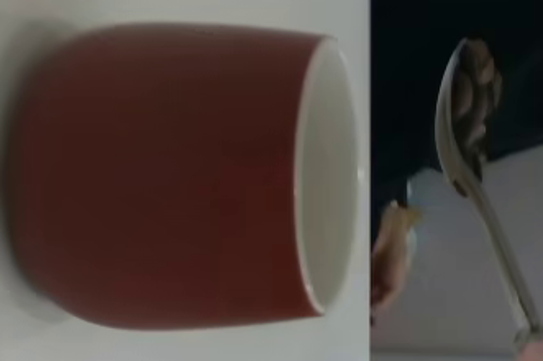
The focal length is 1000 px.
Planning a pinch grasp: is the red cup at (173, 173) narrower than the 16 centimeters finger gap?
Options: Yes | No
Yes
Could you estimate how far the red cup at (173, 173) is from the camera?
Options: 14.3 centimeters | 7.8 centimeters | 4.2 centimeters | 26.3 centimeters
26.3 centimeters
